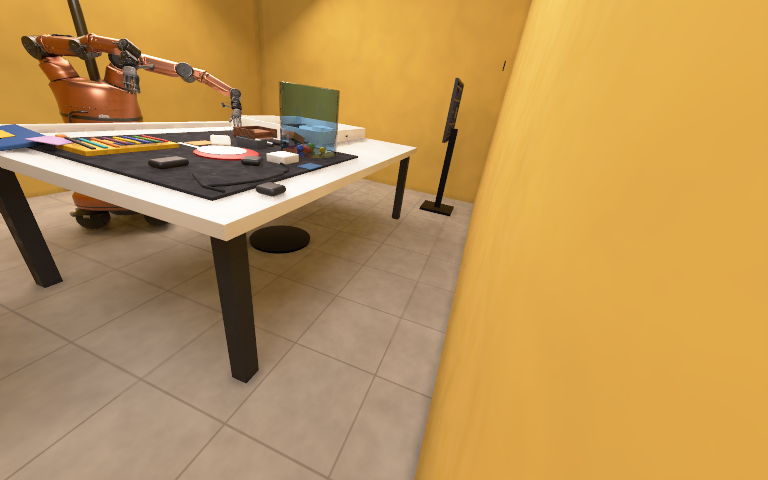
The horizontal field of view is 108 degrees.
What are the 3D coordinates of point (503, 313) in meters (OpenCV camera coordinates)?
(0.130, 0.080, 0.305)

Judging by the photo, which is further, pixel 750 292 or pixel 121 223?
pixel 121 223

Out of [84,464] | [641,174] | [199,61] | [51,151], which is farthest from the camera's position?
[199,61]

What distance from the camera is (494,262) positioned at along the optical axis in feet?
1.544

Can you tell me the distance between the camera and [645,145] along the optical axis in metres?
0.124

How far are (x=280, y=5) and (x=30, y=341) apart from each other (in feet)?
13.871

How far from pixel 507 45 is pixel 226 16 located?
10.762 ft

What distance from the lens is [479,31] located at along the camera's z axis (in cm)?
303.0

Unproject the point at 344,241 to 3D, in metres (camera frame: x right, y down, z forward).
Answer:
(-0.321, 0.012, 2.280)

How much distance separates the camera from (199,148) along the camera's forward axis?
1333mm

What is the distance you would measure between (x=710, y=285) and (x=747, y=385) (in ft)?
0.085

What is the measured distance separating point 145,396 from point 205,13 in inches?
153.98

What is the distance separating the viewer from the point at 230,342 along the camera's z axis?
3.353 ft

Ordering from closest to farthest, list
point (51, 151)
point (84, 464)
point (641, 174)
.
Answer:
point (641, 174) < point (84, 464) < point (51, 151)

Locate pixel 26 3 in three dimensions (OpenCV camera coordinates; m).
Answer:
(-2.528, -1.672, 1.983)

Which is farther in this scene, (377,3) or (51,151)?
(377,3)

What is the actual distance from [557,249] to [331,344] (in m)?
1.283

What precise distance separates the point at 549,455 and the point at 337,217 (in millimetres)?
2649

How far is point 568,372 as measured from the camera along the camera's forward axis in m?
0.136

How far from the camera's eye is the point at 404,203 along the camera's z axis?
3364 mm

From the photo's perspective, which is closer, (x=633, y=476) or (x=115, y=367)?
(x=633, y=476)

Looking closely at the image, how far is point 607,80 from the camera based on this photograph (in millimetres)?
190

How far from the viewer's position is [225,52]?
3463 mm
